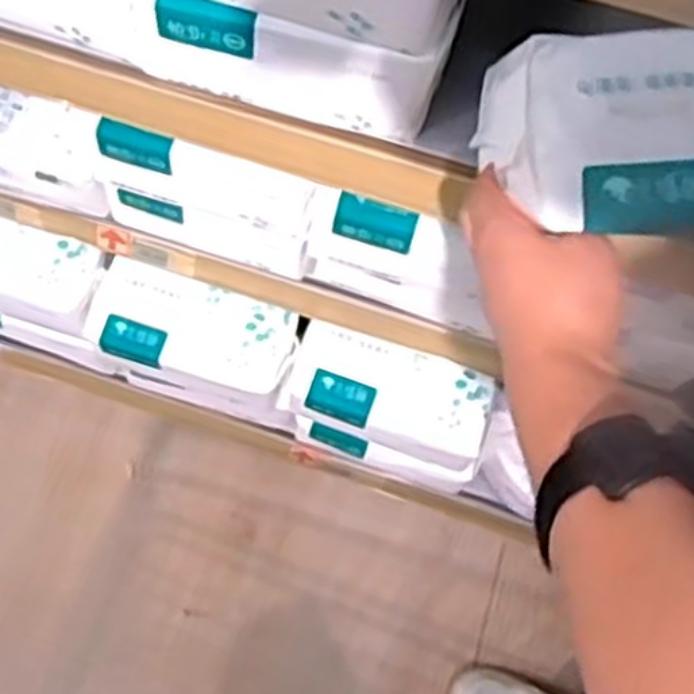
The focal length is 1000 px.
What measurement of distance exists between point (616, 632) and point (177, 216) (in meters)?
0.650

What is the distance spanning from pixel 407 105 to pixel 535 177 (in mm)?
198

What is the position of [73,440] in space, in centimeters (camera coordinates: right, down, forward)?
(-37.2, 12.7, 135.7)

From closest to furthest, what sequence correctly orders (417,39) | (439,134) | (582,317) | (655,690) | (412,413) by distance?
(655,690) < (582,317) < (417,39) < (439,134) < (412,413)

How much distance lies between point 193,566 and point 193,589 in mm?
28

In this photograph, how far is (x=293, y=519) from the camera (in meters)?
1.323

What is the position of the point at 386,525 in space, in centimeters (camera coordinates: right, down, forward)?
(5.4, 25.1, 145.5)

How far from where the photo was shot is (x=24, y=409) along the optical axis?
137.2cm

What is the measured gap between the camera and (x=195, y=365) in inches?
39.72

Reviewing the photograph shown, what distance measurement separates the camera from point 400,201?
0.729m

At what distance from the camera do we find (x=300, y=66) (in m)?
0.641

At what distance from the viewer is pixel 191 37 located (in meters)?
0.633

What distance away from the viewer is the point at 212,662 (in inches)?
49.95

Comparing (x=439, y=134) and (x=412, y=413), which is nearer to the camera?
(x=439, y=134)

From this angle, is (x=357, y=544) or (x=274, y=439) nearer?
(x=274, y=439)

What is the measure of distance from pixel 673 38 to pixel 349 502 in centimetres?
105.3

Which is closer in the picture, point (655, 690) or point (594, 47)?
point (655, 690)

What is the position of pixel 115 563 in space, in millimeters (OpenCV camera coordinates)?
(-295, 274, 1284)

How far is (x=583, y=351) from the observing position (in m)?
0.470

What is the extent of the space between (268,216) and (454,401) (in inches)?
11.05

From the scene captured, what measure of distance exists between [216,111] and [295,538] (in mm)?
731

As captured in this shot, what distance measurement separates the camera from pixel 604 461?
1.328 ft

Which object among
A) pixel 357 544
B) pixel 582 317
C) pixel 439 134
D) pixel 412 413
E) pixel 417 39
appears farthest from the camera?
pixel 357 544
